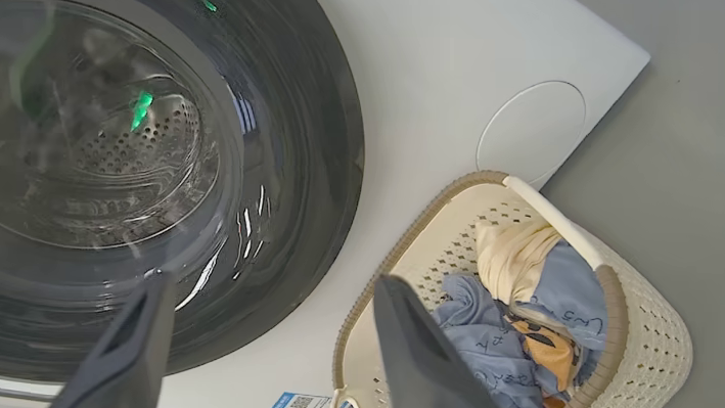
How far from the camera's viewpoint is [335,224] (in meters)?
0.433

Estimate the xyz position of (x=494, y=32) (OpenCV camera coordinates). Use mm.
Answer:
(101, -134, 425)

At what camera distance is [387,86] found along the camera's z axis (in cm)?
42.1

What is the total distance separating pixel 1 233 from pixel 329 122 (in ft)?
1.052

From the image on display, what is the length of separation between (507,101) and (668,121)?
141 mm

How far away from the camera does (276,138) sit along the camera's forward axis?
382 mm

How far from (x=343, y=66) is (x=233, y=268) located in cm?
20.9

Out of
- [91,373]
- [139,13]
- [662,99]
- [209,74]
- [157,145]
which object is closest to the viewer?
[91,373]

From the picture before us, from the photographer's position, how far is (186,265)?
1.528 ft

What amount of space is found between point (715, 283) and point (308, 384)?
0.415 meters

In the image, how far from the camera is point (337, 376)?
53.4cm

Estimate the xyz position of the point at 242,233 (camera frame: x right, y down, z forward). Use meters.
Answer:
(-0.104, 0.027, 0.433)

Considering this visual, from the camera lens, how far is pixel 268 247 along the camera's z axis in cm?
43.7

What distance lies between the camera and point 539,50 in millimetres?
449

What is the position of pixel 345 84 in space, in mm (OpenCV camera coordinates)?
(-13, -82, 356)

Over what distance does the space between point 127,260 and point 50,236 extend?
0.076 m

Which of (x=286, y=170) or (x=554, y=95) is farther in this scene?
(x=554, y=95)

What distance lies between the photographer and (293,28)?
322 mm

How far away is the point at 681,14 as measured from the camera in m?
0.508

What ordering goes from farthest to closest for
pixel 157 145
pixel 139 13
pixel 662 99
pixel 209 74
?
pixel 662 99 → pixel 157 145 → pixel 209 74 → pixel 139 13

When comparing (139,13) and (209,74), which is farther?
(209,74)

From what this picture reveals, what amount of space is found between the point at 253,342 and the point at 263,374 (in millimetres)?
104

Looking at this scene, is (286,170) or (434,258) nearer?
(286,170)
